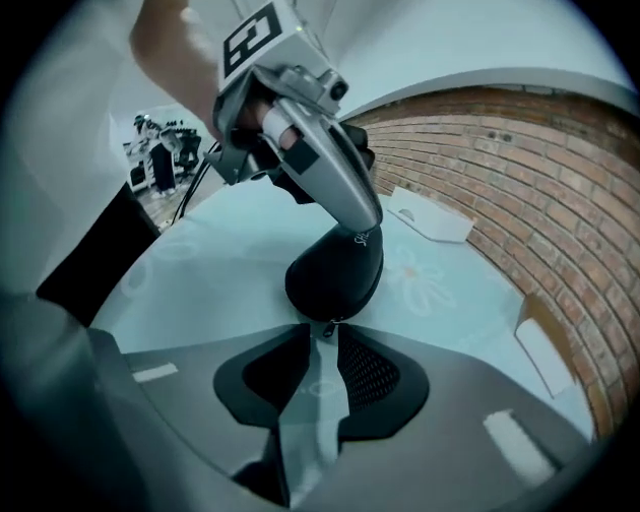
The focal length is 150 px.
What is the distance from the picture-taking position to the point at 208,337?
0.091 m

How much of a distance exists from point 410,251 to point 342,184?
24.4 centimetres

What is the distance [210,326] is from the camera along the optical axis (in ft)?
0.321

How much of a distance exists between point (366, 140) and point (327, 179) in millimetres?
1254

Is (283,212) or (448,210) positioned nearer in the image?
(283,212)

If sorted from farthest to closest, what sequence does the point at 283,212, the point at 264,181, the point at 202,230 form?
the point at 264,181, the point at 283,212, the point at 202,230

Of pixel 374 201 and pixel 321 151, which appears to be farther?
pixel 374 201

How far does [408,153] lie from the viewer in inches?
30.03

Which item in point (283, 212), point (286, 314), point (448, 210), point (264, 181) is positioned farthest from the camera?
point (264, 181)

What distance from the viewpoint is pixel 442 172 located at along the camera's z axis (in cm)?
56.0

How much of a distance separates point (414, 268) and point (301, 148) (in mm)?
232

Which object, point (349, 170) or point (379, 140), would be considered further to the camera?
point (379, 140)

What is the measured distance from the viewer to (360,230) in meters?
0.106

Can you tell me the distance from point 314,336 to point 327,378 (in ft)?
0.108

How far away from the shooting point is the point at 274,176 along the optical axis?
13.7 centimetres

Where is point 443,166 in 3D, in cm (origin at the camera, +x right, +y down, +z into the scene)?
(59.4, -43.2, 54.9)

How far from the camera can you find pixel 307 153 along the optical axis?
0.258 feet

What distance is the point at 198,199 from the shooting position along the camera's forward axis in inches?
79.84

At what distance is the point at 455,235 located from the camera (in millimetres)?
368

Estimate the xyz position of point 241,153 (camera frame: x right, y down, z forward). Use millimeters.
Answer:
(-63, -81, 101)

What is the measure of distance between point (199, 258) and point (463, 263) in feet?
1.636

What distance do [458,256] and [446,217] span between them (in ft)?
0.345

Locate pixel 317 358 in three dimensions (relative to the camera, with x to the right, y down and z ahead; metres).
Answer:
(-0.002, 0.074, 0.100)
